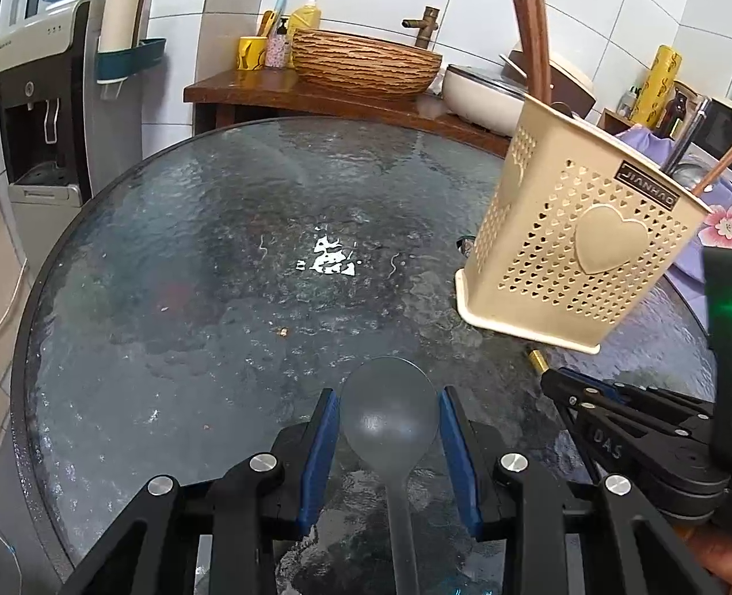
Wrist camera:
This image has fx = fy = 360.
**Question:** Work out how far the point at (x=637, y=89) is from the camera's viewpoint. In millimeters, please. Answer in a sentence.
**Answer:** I'd estimate 852 mm.

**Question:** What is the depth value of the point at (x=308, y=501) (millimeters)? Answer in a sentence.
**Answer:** I'd estimate 70 mm.

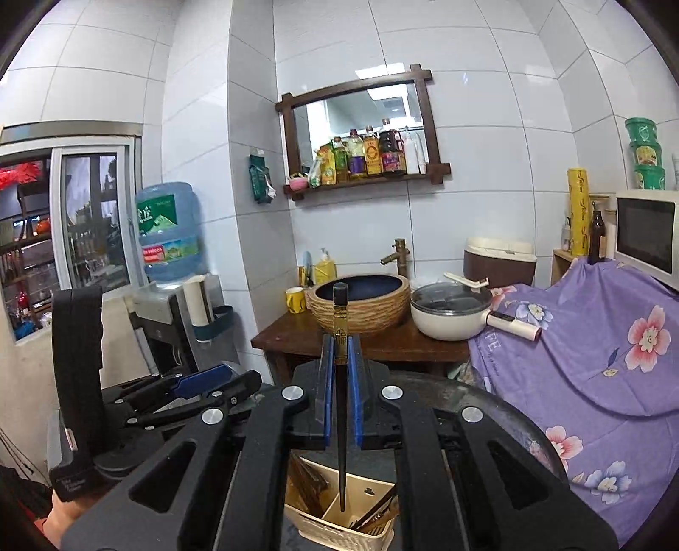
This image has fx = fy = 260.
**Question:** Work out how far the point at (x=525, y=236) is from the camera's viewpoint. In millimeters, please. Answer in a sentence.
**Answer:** I'd estimate 948 mm.

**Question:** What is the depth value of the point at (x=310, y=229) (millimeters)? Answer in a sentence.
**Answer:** I'd estimate 1283 mm.

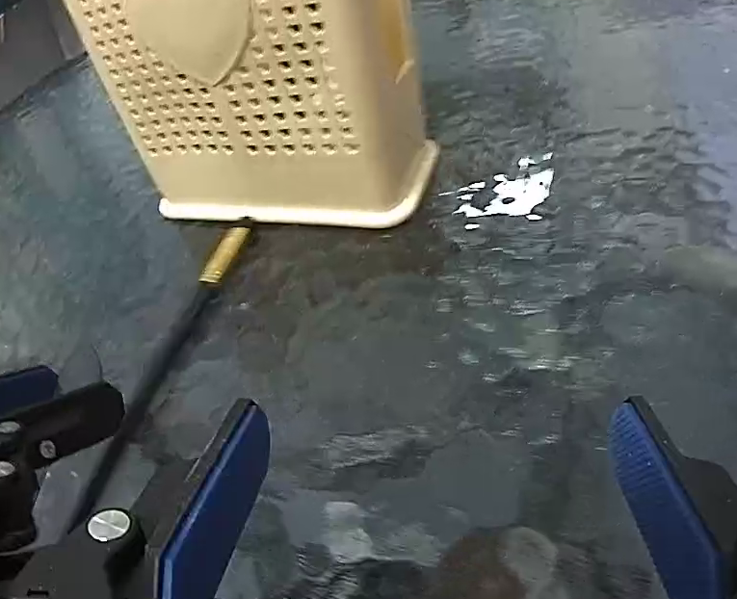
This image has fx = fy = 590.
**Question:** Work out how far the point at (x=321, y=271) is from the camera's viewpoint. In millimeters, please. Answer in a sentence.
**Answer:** I'd estimate 236 mm.

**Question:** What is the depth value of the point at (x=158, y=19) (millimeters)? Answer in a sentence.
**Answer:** I'd estimate 197 mm.

